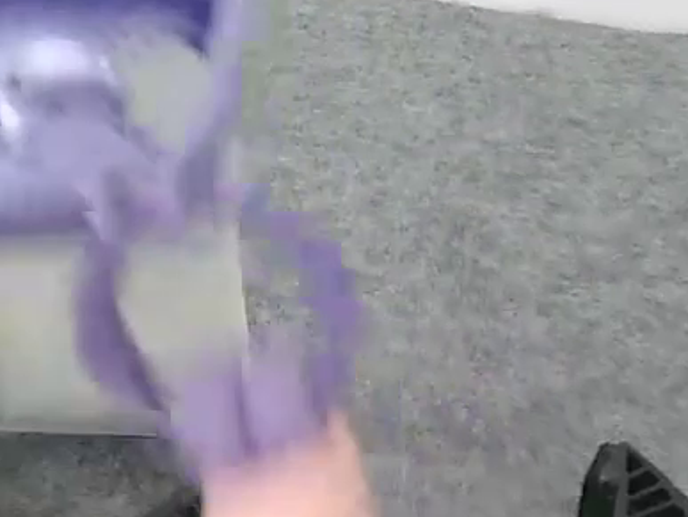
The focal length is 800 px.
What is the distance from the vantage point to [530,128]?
38.2 cm

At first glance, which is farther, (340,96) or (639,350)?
(340,96)

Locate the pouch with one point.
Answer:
(2, 173)

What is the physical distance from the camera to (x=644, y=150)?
372 mm

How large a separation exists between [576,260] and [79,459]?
0.662 feet

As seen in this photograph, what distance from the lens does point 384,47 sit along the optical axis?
1.404ft

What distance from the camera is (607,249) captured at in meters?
0.327

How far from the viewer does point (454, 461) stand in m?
0.261

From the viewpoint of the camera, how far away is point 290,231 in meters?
0.333

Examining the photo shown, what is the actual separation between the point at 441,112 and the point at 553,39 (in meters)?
0.092

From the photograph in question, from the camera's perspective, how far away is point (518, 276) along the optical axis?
318 millimetres

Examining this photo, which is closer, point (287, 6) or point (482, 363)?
point (482, 363)

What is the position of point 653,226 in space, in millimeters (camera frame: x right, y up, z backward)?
(131, 14, -337)

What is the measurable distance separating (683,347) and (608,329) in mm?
28

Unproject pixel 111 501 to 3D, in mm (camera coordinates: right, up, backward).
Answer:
(-73, -76, -251)

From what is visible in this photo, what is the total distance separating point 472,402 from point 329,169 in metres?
0.133

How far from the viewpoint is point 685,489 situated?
0.835 ft

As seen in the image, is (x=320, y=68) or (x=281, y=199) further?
(x=320, y=68)
